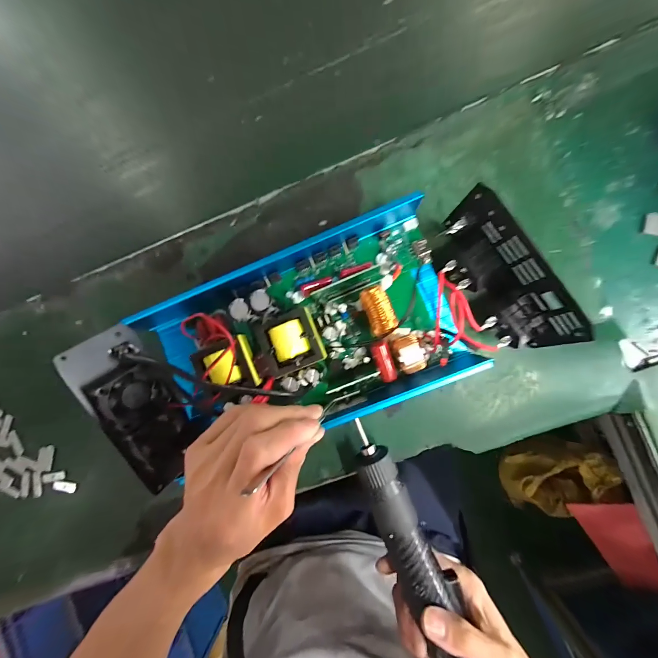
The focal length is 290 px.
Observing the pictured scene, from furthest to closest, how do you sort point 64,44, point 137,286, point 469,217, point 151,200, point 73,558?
1. point 151,200
2. point 64,44
3. point 73,558
4. point 137,286
5. point 469,217

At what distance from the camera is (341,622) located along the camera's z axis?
12.30 inches

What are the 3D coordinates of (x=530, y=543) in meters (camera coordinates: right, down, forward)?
(0.620, 0.659, 0.876)

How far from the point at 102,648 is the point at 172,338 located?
0.25 m

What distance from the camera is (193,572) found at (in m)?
0.19

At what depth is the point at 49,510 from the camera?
303 mm

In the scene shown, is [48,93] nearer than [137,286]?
No

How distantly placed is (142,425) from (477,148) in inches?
14.68

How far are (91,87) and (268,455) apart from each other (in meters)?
1.14

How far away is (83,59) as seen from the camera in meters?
0.72

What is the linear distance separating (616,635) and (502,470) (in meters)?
0.40

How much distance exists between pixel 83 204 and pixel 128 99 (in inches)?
14.91

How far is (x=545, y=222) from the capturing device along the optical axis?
258 millimetres

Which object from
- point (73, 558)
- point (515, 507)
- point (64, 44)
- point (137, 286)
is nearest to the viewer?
point (137, 286)

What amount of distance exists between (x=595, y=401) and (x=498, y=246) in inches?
6.44

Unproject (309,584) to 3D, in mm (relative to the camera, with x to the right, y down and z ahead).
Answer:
(-24, 306, 341)

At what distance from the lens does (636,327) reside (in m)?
0.25

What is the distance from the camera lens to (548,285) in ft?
0.71

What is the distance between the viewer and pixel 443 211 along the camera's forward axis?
0.27 meters

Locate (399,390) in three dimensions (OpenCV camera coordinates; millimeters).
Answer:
(60, 52, 242)

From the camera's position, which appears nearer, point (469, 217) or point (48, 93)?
point (469, 217)

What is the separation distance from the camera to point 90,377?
0.21 m

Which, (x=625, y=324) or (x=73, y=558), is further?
(x=73, y=558)
